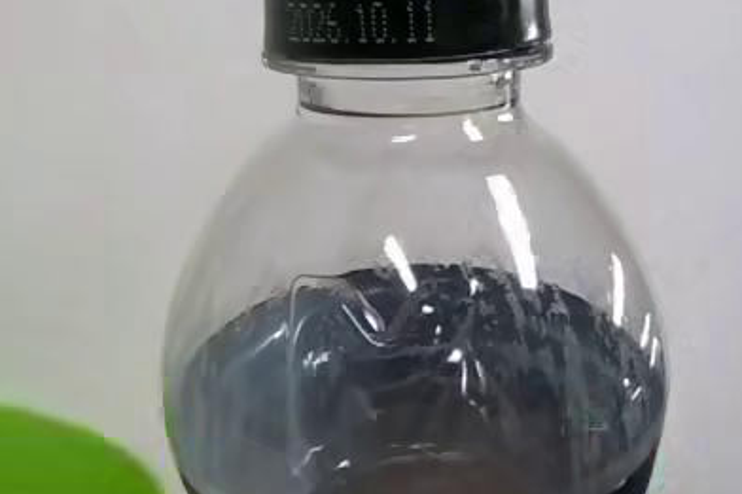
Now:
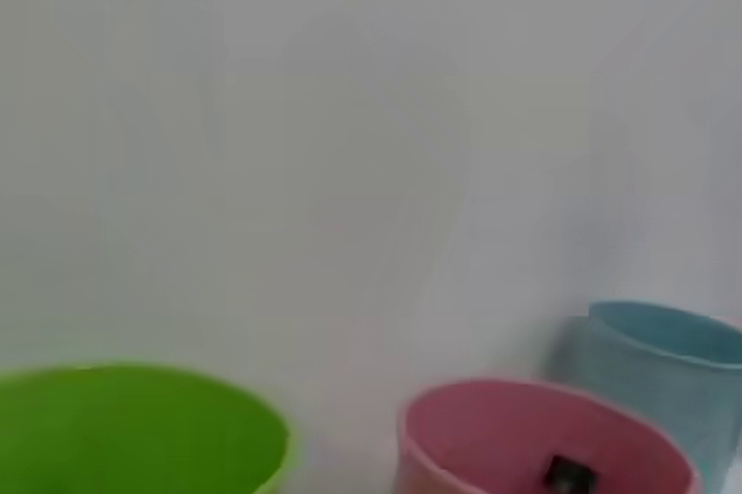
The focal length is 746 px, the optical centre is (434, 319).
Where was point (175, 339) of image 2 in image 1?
[67, 398]
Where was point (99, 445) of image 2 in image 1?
out of view
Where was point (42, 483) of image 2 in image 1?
out of view
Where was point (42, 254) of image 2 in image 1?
out of view
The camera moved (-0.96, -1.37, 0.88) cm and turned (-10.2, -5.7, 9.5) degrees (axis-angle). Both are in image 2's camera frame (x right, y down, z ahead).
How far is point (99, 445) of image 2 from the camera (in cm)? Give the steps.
Same point in image 1: out of view, so can't triangulate
Depth ≈ 41.7 cm
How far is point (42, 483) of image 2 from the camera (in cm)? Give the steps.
Same point in image 1: out of view, so can't triangulate
Depth ≈ 40.1 cm
